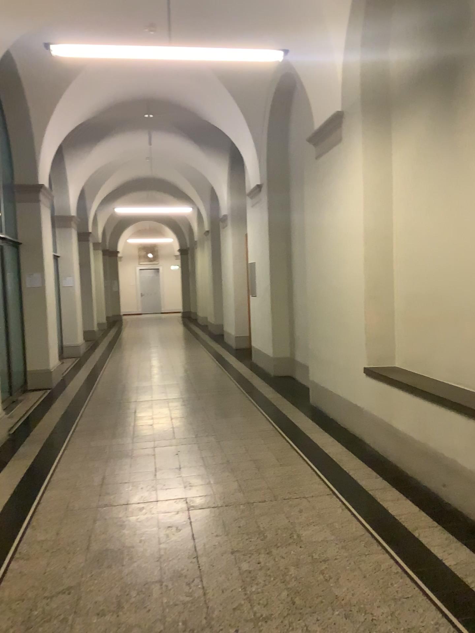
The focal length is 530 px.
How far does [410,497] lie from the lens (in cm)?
350

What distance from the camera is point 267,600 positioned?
2.45 m

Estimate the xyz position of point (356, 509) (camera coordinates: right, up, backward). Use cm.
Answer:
(76, -127, -335)

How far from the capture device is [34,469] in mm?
4195

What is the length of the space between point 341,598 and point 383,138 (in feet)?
11.8

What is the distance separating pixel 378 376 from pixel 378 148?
1.96 m

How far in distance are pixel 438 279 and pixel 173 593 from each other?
2791mm

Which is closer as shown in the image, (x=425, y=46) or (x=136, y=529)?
(x=136, y=529)

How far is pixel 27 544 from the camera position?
305 cm

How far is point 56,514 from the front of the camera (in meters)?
3.41

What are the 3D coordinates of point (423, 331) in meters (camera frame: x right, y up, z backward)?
(1.48, -0.17, -4.17)

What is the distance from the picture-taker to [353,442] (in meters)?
4.69

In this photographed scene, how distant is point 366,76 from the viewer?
4.52 metres

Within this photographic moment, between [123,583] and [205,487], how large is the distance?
1.23 m

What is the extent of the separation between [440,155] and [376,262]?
1.15 metres

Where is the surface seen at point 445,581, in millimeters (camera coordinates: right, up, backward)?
(1011, -1314, -2545)

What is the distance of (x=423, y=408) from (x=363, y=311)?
123 centimetres

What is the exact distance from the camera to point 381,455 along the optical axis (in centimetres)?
429

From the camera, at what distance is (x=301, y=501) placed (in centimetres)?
349
